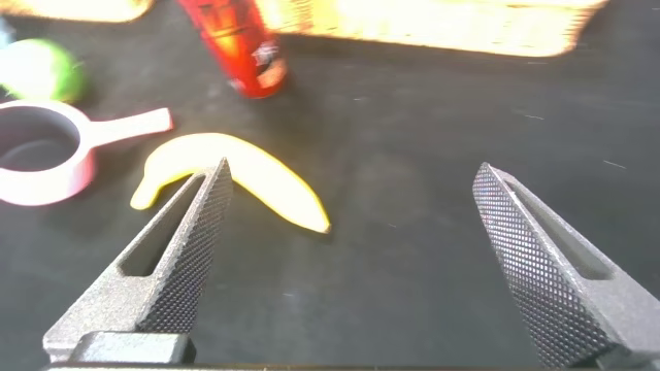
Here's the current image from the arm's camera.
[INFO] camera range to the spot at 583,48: 13.0 in
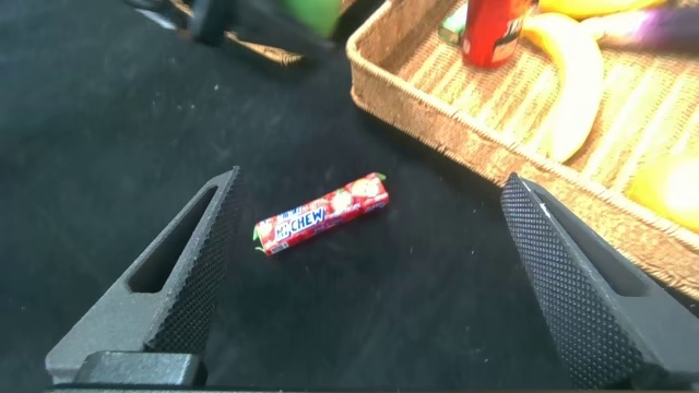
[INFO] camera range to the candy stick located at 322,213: 13.0 in
